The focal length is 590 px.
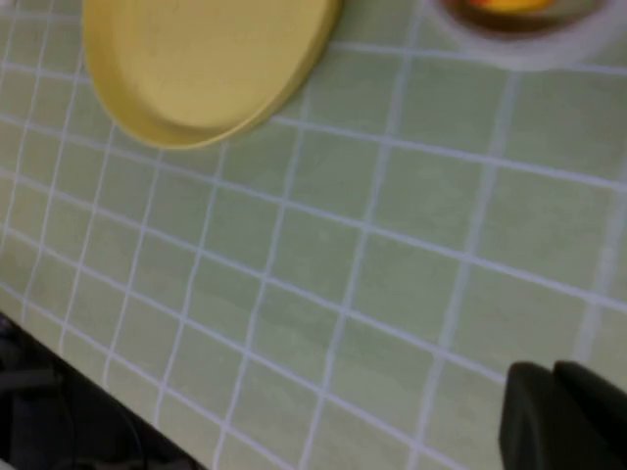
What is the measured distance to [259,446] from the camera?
300 millimetres

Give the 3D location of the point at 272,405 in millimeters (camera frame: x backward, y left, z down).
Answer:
(-297, 19, 79)

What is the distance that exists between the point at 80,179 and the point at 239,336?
0.165 metres

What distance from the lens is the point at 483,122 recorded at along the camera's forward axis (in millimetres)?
252

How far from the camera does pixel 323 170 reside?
0.963 ft

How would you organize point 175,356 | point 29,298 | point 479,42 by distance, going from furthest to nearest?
1. point 29,298
2. point 175,356
3. point 479,42

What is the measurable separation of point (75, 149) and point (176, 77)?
0.314 feet

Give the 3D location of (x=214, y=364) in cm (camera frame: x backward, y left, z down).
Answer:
(-32.0, 5.2, 6.3)

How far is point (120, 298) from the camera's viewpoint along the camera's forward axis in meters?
0.364

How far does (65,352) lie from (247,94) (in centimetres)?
20.7

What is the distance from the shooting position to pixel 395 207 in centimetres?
27.0

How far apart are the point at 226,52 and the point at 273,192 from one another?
88mm

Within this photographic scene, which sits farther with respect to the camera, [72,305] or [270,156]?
[72,305]

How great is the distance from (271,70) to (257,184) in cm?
6.1

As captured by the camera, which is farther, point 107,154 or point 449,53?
point 107,154

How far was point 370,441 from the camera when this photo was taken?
0.267m

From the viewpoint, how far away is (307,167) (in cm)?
29.9

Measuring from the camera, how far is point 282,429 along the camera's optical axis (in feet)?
0.960

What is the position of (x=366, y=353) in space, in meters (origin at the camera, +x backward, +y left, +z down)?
(-0.271, -0.025, 0.048)

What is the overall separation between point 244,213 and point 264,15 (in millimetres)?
107

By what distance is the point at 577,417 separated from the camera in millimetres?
93

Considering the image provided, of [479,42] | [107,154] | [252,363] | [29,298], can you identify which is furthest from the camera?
[29,298]
